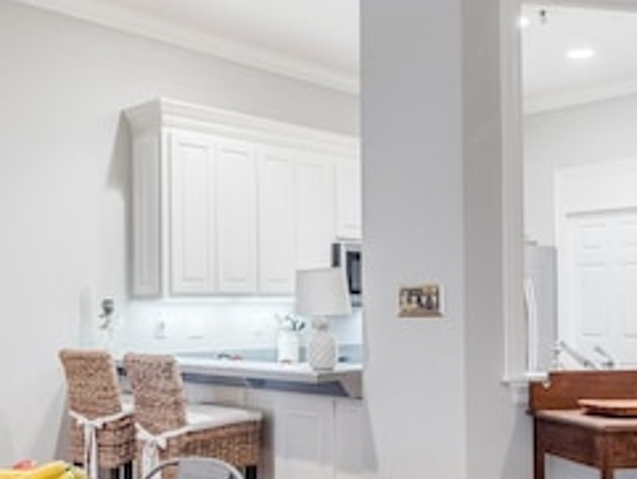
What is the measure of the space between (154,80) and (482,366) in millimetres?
2858

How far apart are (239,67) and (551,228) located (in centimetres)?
272

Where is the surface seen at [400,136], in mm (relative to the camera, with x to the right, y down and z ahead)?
(289, -362, 3110)

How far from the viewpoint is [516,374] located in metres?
2.91

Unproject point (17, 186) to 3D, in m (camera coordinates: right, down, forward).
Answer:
(-1.52, -0.26, 4.16)

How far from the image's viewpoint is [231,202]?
16.1 feet

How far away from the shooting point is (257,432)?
3656 mm

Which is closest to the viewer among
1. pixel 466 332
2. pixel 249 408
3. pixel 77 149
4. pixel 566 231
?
pixel 466 332

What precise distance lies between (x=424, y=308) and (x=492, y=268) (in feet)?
0.89

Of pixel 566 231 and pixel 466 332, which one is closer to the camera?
pixel 466 332

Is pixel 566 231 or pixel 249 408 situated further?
pixel 566 231

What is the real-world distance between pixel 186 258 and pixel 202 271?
0.14 m

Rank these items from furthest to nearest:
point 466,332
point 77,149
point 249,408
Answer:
1. point 77,149
2. point 249,408
3. point 466,332

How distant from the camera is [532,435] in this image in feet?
9.57

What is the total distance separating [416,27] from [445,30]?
0.13m

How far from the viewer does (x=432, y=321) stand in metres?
2.95

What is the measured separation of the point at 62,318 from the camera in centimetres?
429

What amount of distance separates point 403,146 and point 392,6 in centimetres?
52

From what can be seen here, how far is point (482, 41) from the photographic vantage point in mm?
2990

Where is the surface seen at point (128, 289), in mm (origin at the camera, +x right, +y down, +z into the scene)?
(-1080, 292, 4643)

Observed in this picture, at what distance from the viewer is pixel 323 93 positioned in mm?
6030

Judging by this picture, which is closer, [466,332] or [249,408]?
[466,332]

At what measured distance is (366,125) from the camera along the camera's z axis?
3.23m
